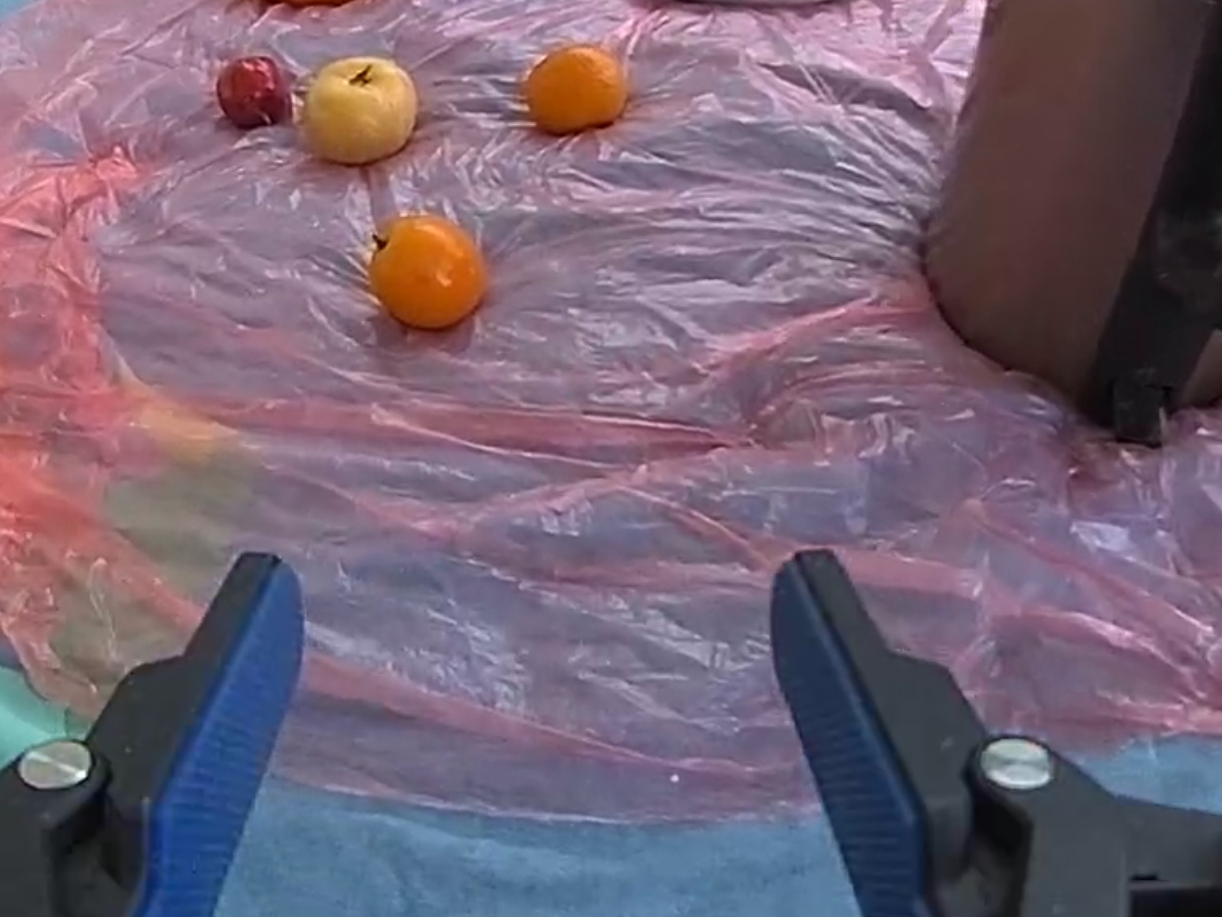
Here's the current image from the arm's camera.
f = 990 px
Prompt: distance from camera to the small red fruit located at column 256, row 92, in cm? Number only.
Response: 46.2

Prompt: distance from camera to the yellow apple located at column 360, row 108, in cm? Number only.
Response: 42.9

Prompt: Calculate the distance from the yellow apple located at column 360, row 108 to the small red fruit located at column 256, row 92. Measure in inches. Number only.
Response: 2.7

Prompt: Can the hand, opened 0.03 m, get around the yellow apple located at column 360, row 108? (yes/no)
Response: no

